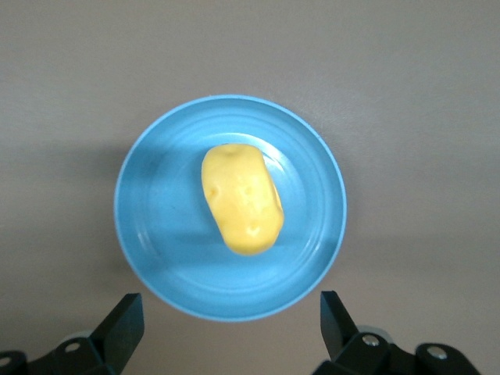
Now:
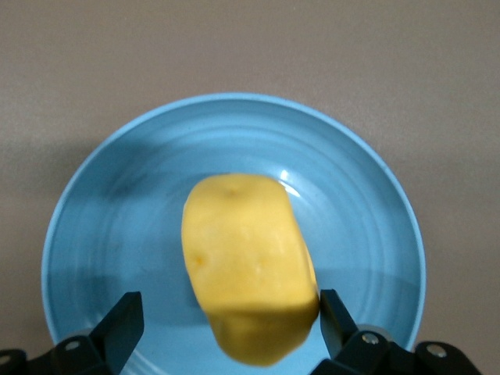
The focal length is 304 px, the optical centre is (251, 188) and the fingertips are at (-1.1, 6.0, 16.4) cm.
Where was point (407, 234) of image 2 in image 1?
[336, 181]
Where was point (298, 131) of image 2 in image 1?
[268, 117]
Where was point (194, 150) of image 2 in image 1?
[204, 131]
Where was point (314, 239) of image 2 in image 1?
[282, 186]
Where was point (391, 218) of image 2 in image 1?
[327, 171]
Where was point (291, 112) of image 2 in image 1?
[263, 105]
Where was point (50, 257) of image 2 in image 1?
[119, 209]
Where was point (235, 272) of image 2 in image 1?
[232, 196]
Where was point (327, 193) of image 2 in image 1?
[288, 156]
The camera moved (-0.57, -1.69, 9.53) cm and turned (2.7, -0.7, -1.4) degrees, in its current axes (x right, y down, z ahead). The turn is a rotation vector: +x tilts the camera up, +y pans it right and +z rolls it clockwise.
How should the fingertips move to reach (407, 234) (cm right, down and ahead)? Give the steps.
In image 1: (336, 181)
Lens distortion: small
Without the rotation = (336, 181) rotated by (-2.7, 0.7, 1.4) degrees = (340, 197)
Parallax in x = 340 - 407 = -67 px
Pixels from centre = 340 - 251 = 89 px
Depth = (focal length × move right - pixels from centre × move ahead) / parallax = (304 × (-0.57) - 89 × 9.53) / (-67) = (-173.28 - 848.17) / (-67) = -1021.45 / (-67) = 15.2 cm
Right of the camera = (x - centre x) × depth / focal length = (407 - 251) × 15.2 / 304 = 7.8 cm
Down from the camera = (y - centre y) × depth / focal length = (234 - 188) × 15.2 / 304 = 2.3 cm
From the fingertips = (right, down, depth) - fingertips = (7.8, 2.3, 15.2) - (-1.1, 6.0, 16.4) = (8.9, -3.7, -1.2) cm
Between the fingers? no
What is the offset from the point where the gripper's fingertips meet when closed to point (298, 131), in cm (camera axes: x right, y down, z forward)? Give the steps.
In image 1: (268, 117)
Lens distortion: small
Without the rotation = (268, 117) rotated by (-2.7, 0.7, 1.4) degrees = (273, 132)
Parallax in x = 273 - 298 = -25 px
Pixels from centre = 273 - 251 = 22 px
Depth = (focal length × move right - pixels from centre × move ahead) / parallax = (304 × (-0.57) - 22 × 9.53) / (-25) = (-173.28 - 209.66) / (-25) = -382.94 / (-25) = 15.3 cm
Right of the camera = (x - centre x) × depth / focal length = (298 - 251) × 15.3 / 304 = 2.4 cm
Down from the camera = (y - centre y) × depth / focal length = (131 - 188) × 15.3 / 304 = -2.9 cm
From the fingertips = (right, down, depth) - fingertips = (2.4, -2.9, 15.3) - (-1.1, 6.0, 16.4) = (3.5, -8.9, -1.1) cm
Between the fingers? no
